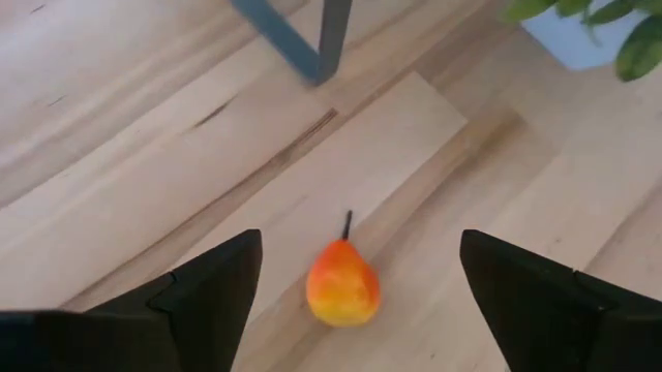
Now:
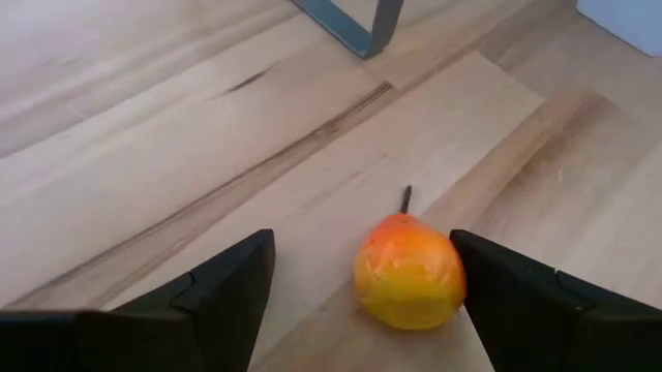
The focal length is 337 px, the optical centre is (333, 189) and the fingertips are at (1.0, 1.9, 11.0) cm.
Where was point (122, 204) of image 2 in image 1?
[123, 231]
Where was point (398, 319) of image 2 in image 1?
[333, 321]
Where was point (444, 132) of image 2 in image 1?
[378, 157]
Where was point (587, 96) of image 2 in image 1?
[503, 118]
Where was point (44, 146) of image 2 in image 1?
[52, 183]
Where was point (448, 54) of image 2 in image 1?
[391, 76]
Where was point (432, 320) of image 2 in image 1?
[357, 322]
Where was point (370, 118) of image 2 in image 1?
[318, 145]
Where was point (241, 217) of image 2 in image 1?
[213, 238]
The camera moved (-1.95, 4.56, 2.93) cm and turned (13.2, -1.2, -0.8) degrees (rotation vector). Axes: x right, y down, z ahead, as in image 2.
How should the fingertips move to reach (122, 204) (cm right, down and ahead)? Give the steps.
Match in image 1: (123, 231)
Lens distortion: small
With the camera's turn undone = (123, 231) rotated by (-13.2, 1.2, 0.8) degrees = (120, 309)
Disparity in y = 309 − 204 = 105 px
Pixels from centre = 309 − 189 = 120 px
Depth = (focal length × move down − pixels from centre × move ahead) / disparity = (337 × 4.56 − 120 × 2.93) / 105 = (1536.72 − 351.6) / 105 = 1185.12 / 105 = 11.3 cm
Right of the camera = (x − centre x) × depth / focal length = (122 − 333) × 11.3 / 337 = -7.1 cm
Down from the camera = (y − centre y) × depth / focal length = (204 − 189) × 11.3 / 337 = 0.5 cm
From the fingertips = (right, down, depth) − fingertips = (-7.1, 0.5, 11.3) − (1.0, 1.9, 11.0) = (-8.1, -1.4, 0.3) cm
Between the fingers? no
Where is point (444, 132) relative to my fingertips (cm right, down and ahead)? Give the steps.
Match in image 1: (378, 157)
Lens distortion: small
With the camera's turn undone = (378, 157) rotated by (-13.2, 1.2, 0.8) degrees = (385, 236)
Disparity in y = 236 − 132 = 104 px
Pixels from centre = 236 − 189 = 47 px
Depth = (focal length × move down − pixels from centre × move ahead) / disparity = (337 × 4.56 − 47 × 2.93) / 104 = (1536.72 − 137.71) / 104 = 1399.01 / 104 = 13.5 cm
Right of the camera = (x − centre x) × depth / focal length = (444 − 333) × 13.5 / 337 = 4.4 cm
Down from the camera = (y − centre y) × depth / focal length = (132 − 189) × 13.5 / 337 = -2.3 cm
From the fingertips = (right, down, depth) − fingertips = (4.4, -2.3, 13.5) − (1.0, 1.9, 11.0) = (3.4, -4.2, 2.5) cm
Between the fingers? no
